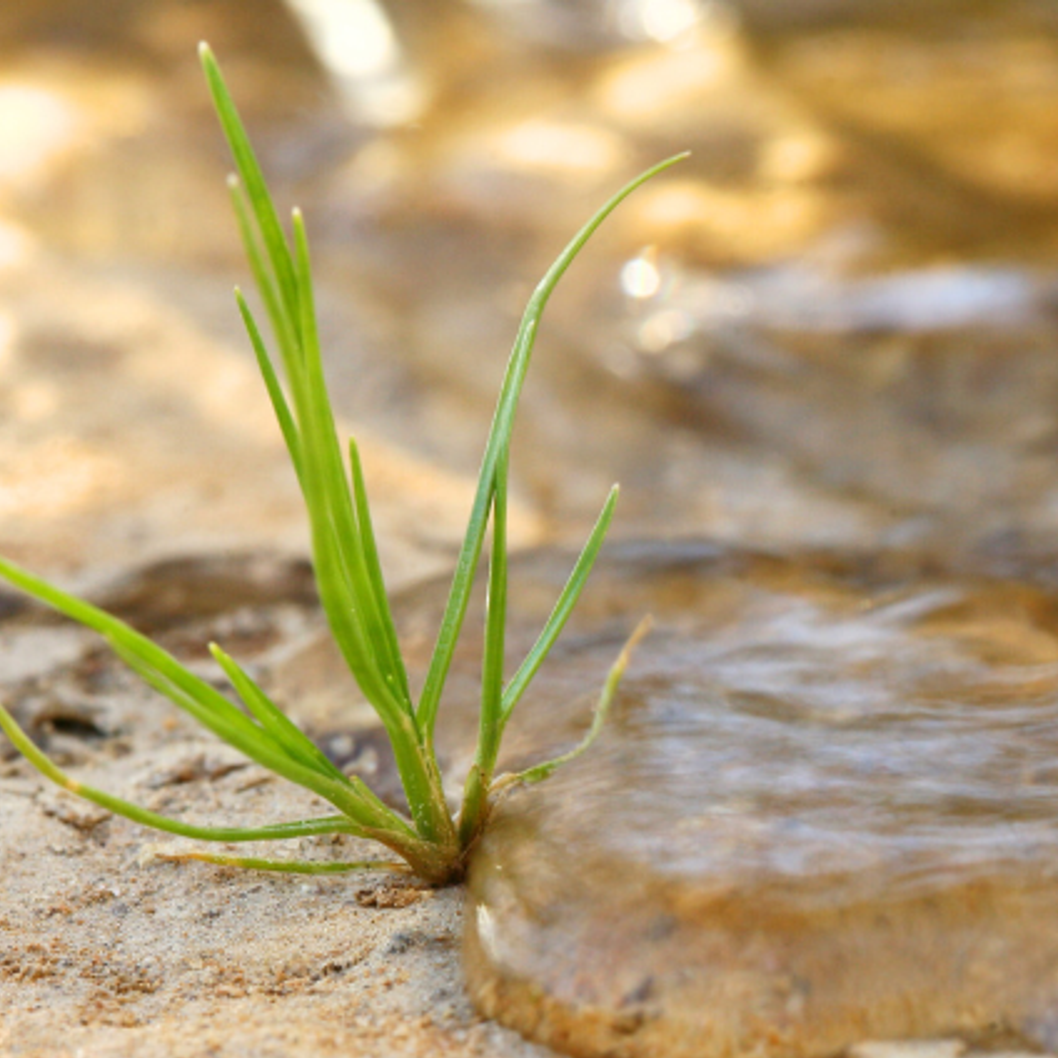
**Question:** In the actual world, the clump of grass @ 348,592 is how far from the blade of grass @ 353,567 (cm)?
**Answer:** approx. 0.3 cm

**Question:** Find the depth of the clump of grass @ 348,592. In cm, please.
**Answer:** approx. 21.5 cm

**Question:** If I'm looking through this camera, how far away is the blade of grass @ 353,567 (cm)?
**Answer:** approx. 21.6 cm

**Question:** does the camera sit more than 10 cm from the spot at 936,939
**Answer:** yep

